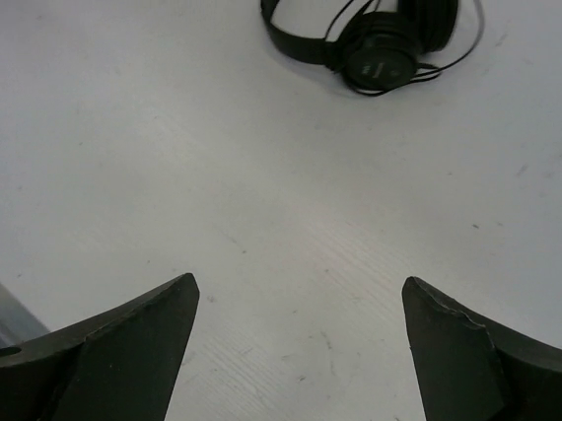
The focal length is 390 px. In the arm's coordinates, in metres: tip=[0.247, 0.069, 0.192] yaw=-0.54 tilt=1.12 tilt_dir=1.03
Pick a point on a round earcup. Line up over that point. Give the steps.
Round earcup: at (380, 46)
Spot straight below the gripper: (307, 311)
Error right in the picture ≈ 0.055 m
Error up in the picture ≈ 0.206 m
Picture right, in the arm's axes = (cos(yaw), sin(yaw)) = (cos(-0.54), sin(-0.54)) = (0.858, -0.514)
Picture up, in the arm's axes = (-sin(yaw), cos(yaw)) = (0.514, 0.858)
Move = error right × picture right + error up × picture up = 0.055 × (0.858, -0.514) + 0.206 × (0.514, 0.858) = (0.153, 0.148) m
Target = tip + move = (0.247, 0.069) + (0.153, 0.148) = (0.400, 0.217) m
Distance to move = √(0.153² + 0.148²) = 0.213 m
Lined up before moving (within 0.02 m)? 0.213 ≥ 0.02, so no
